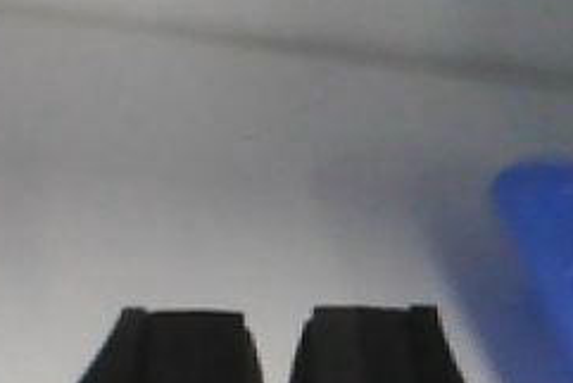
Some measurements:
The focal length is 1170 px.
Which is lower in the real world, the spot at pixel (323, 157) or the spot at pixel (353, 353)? The spot at pixel (323, 157).
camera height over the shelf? Around 21.1 cm.
